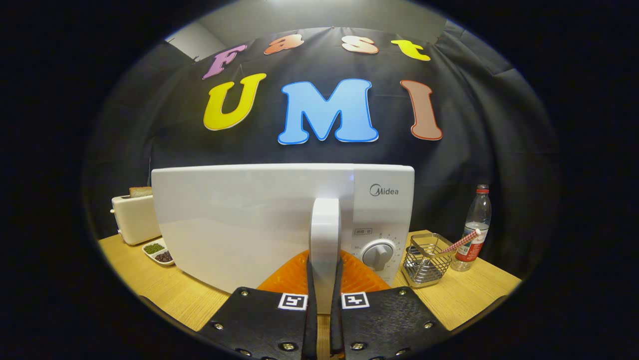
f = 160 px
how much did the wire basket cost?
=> can't tell from the photo
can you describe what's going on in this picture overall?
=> a gripper with orange and black parts is reaching toward a white appliance on a light wooden surface. there's a wire basket and a plastic bottle on the right, and a toaster and a small dish on the left. colorful letters hang on a dark backdrop behind it all.
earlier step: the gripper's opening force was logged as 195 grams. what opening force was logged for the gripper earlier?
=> it was logged as 195 grams.
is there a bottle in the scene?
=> yes, there's a clear plastic bottle on the right.
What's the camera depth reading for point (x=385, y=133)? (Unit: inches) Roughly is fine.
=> The depth is 19 in.
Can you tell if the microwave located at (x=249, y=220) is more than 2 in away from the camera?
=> Yes.
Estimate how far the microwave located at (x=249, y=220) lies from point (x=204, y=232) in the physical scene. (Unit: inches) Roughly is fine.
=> approx 3 in
